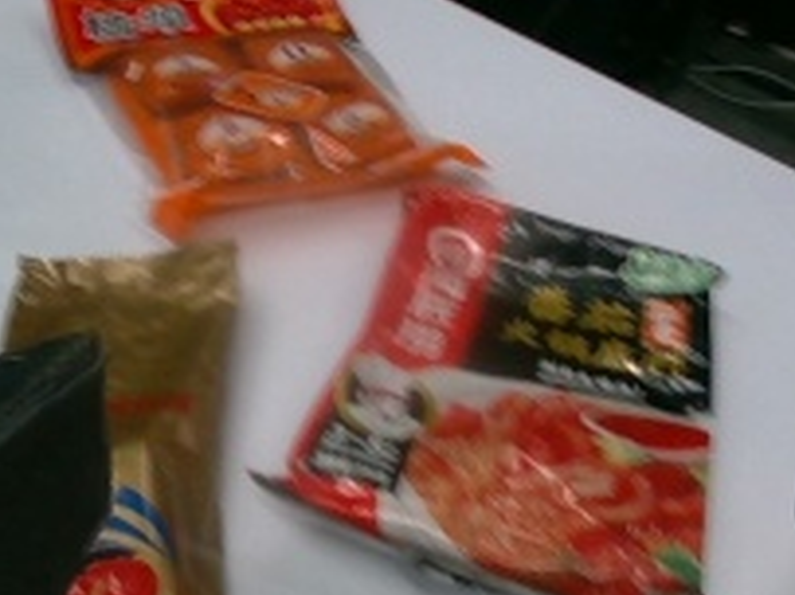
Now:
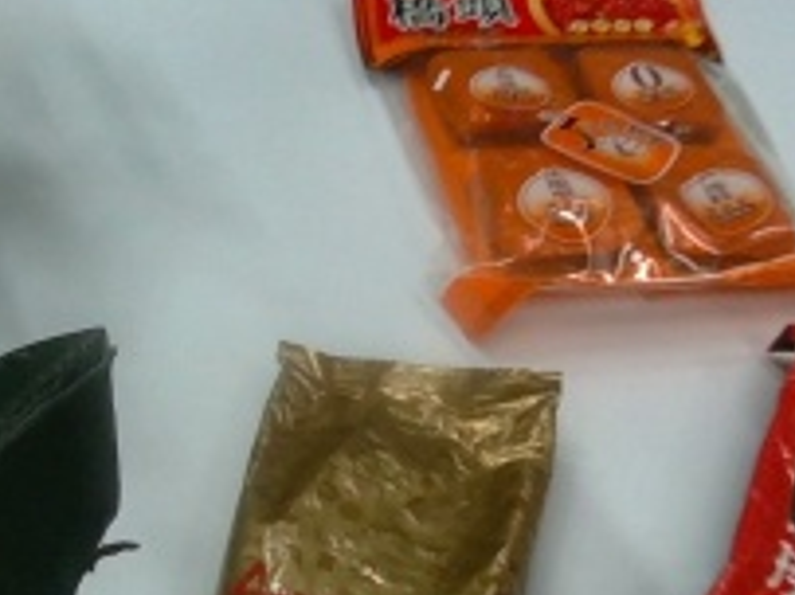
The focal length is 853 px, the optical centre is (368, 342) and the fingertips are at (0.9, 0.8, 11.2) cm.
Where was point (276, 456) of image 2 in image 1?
[24, 324]
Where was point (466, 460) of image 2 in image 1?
[175, 310]
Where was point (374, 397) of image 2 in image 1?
[100, 284]
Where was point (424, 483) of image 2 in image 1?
[144, 327]
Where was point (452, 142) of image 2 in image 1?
[148, 114]
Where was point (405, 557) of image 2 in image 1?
[134, 368]
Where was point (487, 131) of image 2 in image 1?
[174, 102]
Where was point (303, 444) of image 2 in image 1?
[45, 315]
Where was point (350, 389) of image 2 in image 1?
[81, 282]
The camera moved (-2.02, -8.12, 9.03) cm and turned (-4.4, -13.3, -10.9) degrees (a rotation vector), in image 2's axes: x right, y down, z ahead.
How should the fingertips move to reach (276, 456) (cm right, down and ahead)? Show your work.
Same point in image 1: (24, 324)
Lens distortion: small
Corrected for the turn = (24, 324) rotated by (4.4, 13.3, 10.9) degrees = (250, 218)
Disparity in y = 218 − 456 = -238 px
Pixels from centre = 218 − 342 = -124 px
Depth = (focal length × move down − pixels from centre × move ahead) ÷ disparity = (853 × (-8.12) − (-124) × 9.03) ÷ (-238) = (-6926.36 − (-1119.72)) ÷ (-238) = -5806.64 ÷ (-238) = 24.4 cm
Right of the camera = (x − centre x) × depth ÷ focal length = (276 − 368) × 24.4 ÷ 853 = -2.6 cm
Down from the camera = (y − centre y) × depth ÷ focal length = (456 − 342) × 24.4 ÷ 853 = 3.3 cm
From the fingertips = (right, down, depth) − fingertips = (-2.6, 3.3, 24.4) − (0.9, 0.8, 11.2) = (-3.5, 2.5, 13.2) cm
Would closing now pinch that exact spot? no
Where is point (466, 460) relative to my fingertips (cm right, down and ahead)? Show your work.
Same point in image 1: (175, 310)
Lens distortion: small
Corrected for the turn = (175, 310) rotated by (4.4, 13.3, 10.9) degrees = (390, 229)
Disparity in y = 229 − 460 = -231 px
Pixels from centre = 229 − 342 = -113 px
Depth = (focal length × move down − pixels from centre × move ahead) ÷ disparity = (853 × (-8.12) − (-113) × 9.03) ÷ (-231) = (-6926.36 − (-1020.39)) ÷ (-231) = -5905.97 ÷ (-231) = 25.6 cm
Right of the camera = (x − centre x) × depth ÷ focal length = (466 − 368) × 25.6 ÷ 853 = 2.9 cm
Down from the camera = (y − centre y) × depth ÷ focal length = (460 − 342) × 25.6 ÷ 853 = 3.5 cm
From the fingertips = (right, down, depth) − fingertips = (2.9, 3.5, 25.6) − (0.9, 0.8, 11.2) = (2.0, 2.7, 14.4) cm
Would closing now pinch that exact spot? no
